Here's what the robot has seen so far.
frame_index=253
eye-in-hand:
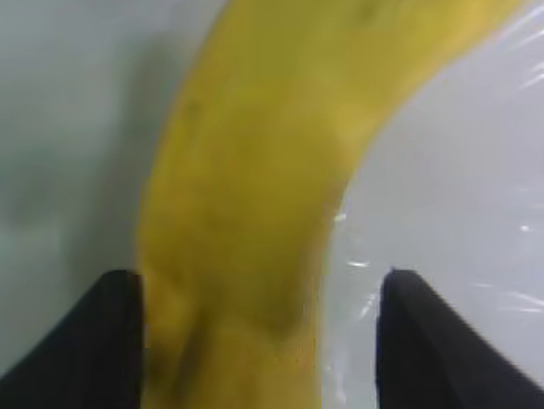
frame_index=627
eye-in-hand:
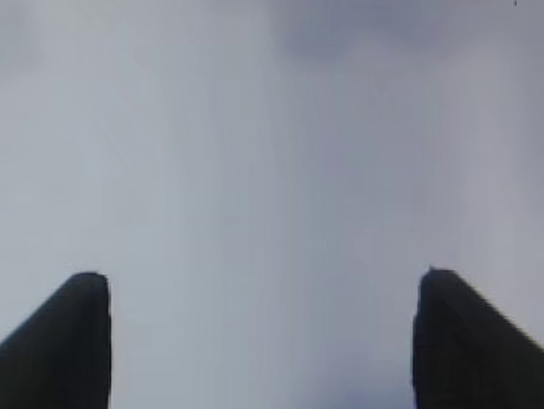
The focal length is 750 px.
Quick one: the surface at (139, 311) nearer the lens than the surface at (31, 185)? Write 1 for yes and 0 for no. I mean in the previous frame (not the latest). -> 1
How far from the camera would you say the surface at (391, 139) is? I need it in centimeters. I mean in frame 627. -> approximately 29.3 cm
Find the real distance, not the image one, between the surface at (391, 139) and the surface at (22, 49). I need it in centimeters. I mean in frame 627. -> approximately 14.3 cm
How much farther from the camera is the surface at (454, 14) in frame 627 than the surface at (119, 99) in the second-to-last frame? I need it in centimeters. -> 13.6 cm
